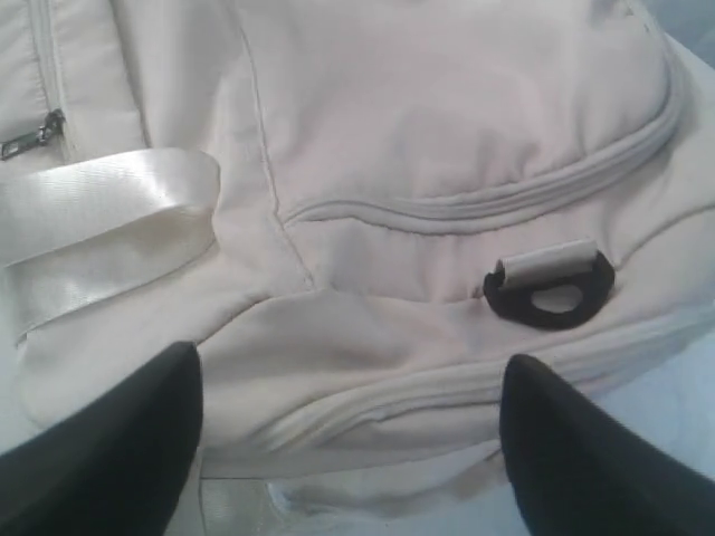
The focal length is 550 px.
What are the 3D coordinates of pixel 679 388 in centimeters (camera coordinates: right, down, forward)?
(24.2, 10.8, 41.5)

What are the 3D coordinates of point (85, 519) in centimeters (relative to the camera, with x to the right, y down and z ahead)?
(-3.4, 3.5, 7.0)

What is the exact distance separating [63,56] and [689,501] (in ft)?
1.198

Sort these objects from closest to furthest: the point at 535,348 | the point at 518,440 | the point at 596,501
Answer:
the point at 596,501 → the point at 518,440 → the point at 535,348

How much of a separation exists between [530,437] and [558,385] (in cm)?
1.1

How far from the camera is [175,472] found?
0.104m

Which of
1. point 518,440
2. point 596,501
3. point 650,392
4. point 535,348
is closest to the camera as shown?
point 596,501

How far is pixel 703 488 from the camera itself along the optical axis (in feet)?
0.238

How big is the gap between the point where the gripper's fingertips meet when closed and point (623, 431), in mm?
54

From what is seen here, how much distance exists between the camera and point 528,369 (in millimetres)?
108

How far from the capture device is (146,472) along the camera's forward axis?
9.1cm

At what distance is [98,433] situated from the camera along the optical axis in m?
0.080

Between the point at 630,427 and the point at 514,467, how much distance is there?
332mm

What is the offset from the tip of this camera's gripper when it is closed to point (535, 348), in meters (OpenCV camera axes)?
(0.088, 0.020, 0.151)

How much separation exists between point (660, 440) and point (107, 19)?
0.463 meters

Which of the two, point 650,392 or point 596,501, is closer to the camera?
point 596,501

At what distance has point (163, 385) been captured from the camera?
96 mm

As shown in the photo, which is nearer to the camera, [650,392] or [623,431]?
[623,431]

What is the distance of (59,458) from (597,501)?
74mm

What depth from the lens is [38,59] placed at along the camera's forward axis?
1.086 feet

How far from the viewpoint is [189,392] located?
0.355 feet

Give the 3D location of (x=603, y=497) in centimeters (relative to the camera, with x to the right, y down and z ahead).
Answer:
(3.5, 3.6, 7.8)

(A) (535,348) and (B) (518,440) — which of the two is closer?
(B) (518,440)

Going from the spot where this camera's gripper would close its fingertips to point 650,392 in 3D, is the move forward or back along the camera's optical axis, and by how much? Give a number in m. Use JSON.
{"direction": "forward", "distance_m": 0.287}

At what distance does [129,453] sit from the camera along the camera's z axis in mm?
84

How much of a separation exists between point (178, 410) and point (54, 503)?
4.1 cm
